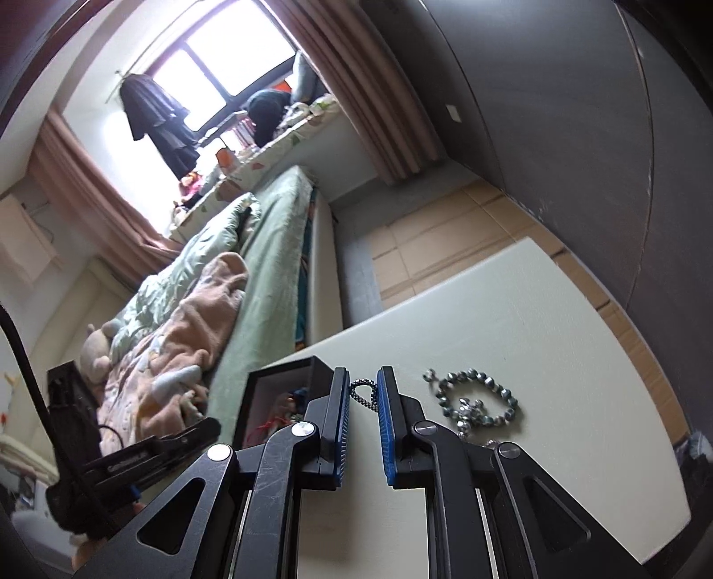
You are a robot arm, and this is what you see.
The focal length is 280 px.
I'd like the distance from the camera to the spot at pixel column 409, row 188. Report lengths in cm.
147.1cm

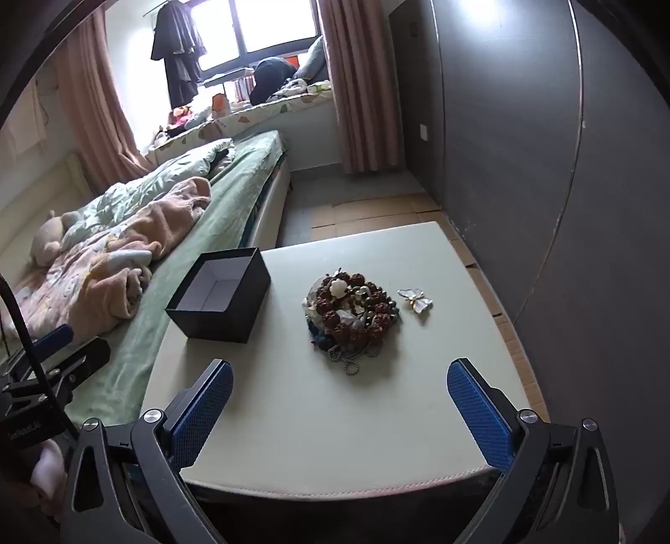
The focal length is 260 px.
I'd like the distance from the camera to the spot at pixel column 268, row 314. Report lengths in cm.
32.1cm

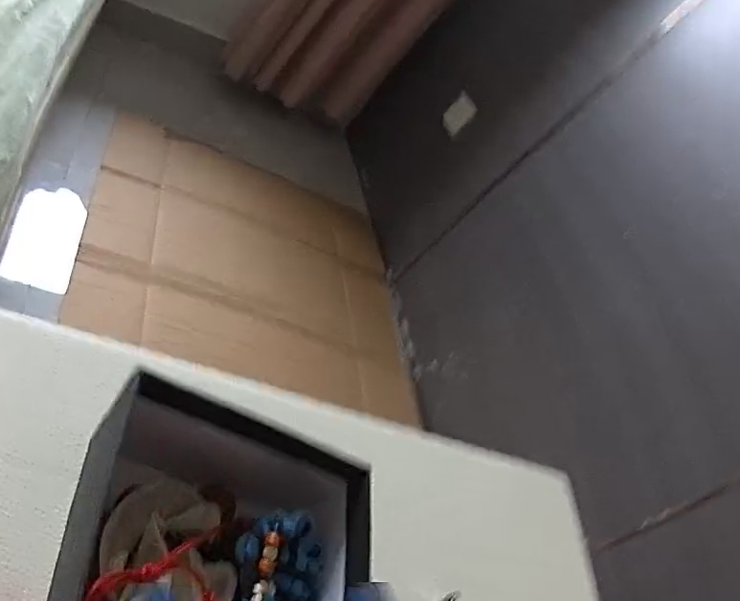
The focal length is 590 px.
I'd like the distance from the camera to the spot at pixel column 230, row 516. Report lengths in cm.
21.7cm

